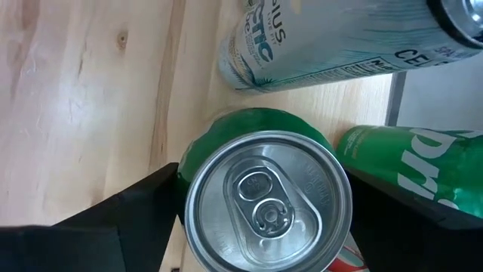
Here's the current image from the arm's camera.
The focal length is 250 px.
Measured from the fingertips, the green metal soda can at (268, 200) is 28 millimeters away.
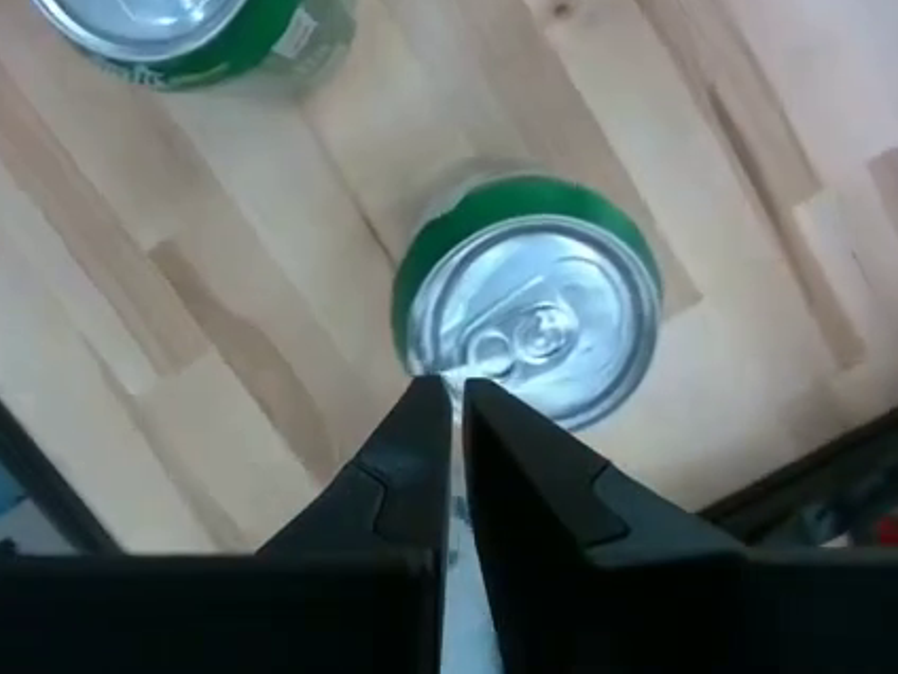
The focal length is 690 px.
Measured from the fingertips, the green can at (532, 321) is 46 millimeters away.
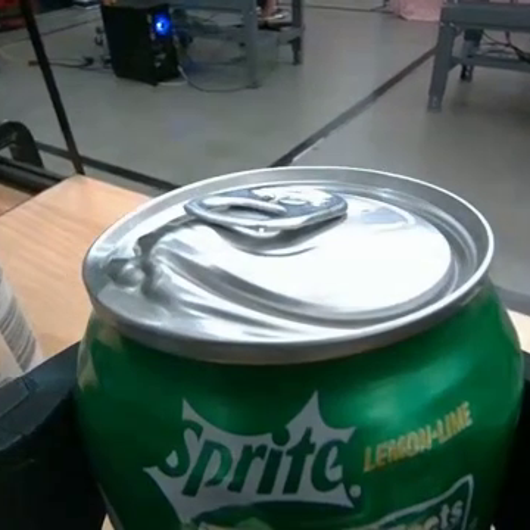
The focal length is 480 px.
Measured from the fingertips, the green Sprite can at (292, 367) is 53 millimeters away.
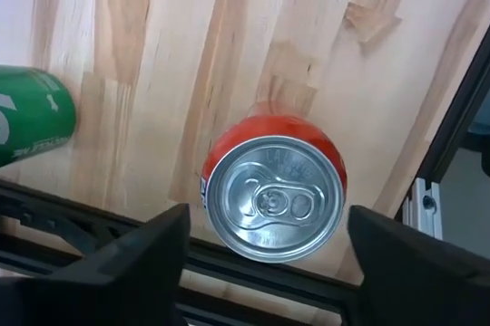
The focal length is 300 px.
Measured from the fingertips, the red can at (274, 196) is 10 millimeters away.
